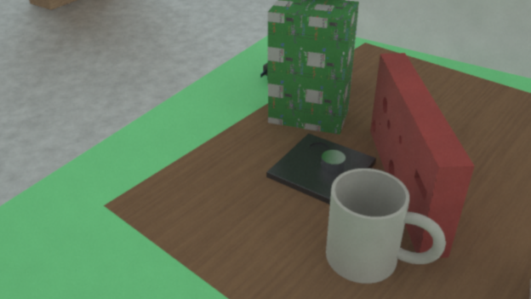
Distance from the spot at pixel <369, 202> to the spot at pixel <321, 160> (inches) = 5
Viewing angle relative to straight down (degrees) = 54
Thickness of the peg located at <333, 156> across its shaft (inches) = 1
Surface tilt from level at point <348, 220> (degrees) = 90
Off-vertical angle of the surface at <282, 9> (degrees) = 89
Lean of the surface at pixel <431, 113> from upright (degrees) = 90
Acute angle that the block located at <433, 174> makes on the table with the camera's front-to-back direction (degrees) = 2
